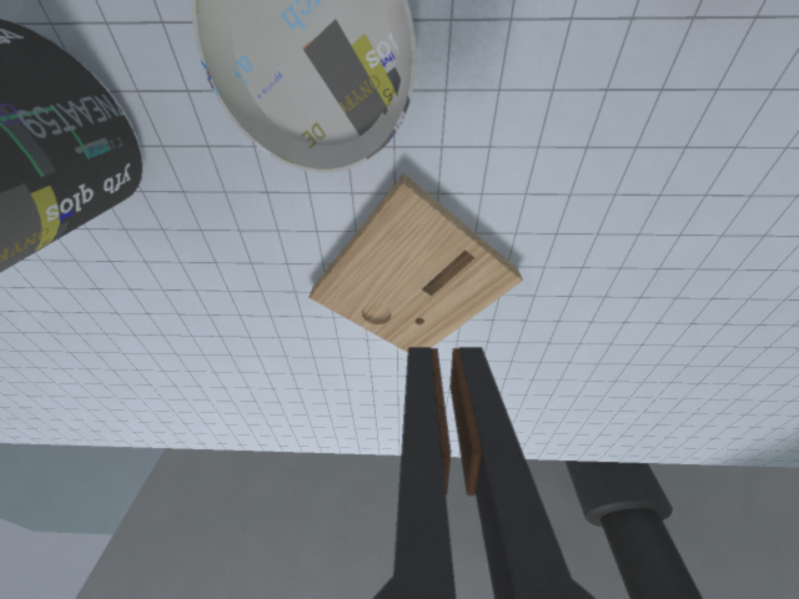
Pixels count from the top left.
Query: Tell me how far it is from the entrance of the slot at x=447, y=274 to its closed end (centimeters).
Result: 0.8
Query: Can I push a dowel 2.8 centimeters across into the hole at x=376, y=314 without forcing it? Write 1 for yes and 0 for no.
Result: 0
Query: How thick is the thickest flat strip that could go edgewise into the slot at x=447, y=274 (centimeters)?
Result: 0.7
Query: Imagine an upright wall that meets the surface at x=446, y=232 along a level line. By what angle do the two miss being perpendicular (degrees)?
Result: 0
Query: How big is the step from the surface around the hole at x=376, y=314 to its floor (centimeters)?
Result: 0.4
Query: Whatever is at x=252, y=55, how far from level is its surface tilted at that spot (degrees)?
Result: 0
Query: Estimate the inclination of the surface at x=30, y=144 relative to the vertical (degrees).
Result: 0
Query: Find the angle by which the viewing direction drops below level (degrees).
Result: 50
